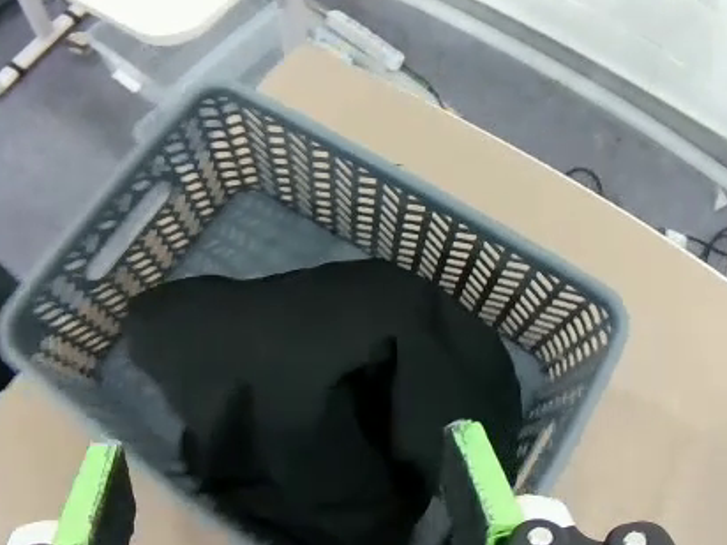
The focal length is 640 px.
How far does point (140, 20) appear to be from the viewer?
581 mm

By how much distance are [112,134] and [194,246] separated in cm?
124.9

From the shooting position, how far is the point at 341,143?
375mm

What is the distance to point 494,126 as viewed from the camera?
5.177ft

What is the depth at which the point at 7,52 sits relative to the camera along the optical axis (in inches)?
66.10

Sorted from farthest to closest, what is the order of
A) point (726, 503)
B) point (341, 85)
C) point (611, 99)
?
point (611, 99), point (341, 85), point (726, 503)

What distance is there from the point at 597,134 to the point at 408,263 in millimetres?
1309

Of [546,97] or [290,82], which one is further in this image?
[546,97]

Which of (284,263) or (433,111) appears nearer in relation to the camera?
(284,263)

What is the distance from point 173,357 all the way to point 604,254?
1.131ft

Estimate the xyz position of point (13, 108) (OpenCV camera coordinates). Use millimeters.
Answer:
(-997, -473, 1592)

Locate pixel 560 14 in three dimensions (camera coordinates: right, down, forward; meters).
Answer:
(0.537, -0.671, 1.545)

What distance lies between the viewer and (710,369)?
45.4cm

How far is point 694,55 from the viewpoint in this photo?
54.10 inches

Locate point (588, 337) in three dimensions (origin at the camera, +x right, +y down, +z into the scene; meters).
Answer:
(0.140, 0.041, 0.378)

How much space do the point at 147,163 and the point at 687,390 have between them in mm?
425

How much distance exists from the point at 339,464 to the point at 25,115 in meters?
1.69

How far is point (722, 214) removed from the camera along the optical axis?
4.903ft

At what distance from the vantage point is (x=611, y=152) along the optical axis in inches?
61.20

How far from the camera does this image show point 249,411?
0.28m

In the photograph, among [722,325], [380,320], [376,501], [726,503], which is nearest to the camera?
[380,320]

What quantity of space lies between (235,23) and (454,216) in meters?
1.50

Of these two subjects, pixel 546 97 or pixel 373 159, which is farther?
pixel 546 97
